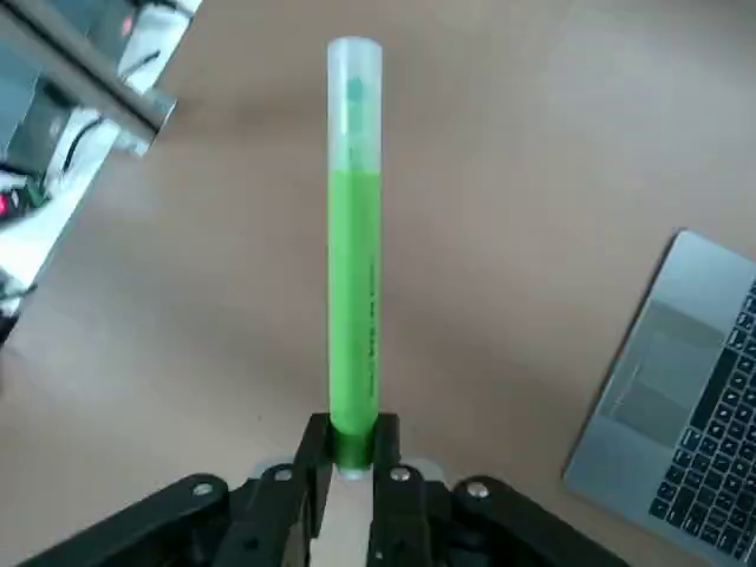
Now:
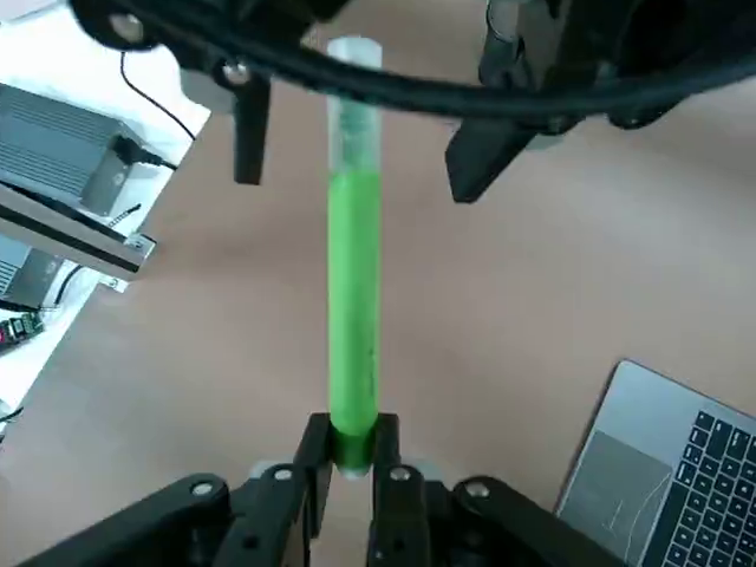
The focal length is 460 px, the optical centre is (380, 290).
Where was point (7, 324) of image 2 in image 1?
[10, 192]
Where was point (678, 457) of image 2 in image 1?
[731, 324]
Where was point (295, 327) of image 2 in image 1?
hidden
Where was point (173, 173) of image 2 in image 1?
[189, 22]
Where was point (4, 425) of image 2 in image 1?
[18, 302]
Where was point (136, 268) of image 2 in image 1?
[157, 128]
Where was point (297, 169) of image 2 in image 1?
[335, 21]
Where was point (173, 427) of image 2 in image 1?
[209, 300]
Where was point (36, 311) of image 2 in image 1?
[41, 177]
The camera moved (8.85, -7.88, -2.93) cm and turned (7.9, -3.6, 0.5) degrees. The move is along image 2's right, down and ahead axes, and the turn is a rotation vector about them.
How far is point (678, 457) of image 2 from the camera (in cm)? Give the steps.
Match in image 1: (731, 324)
Lens distortion: small
Corrected for the turn = (731, 324) rotated by (-7.9, 3.6, -0.5) degrees = (788, 389)
Disparity in x = 788 - 678 = 110 px
Pixels from centre = 788 - 380 = 408 px
Depth = (focal length * move right - pixels from centre * move ahead) / disparity = (460 * 8.85 - 408 * (-2.93)) / 110 = (4071 - (-1195.44)) / 110 = 5266.44 / 110 = 47.9 cm
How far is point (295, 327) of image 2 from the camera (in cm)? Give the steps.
Match in image 1: hidden, so can't triangulate
Depth: about 55.2 cm
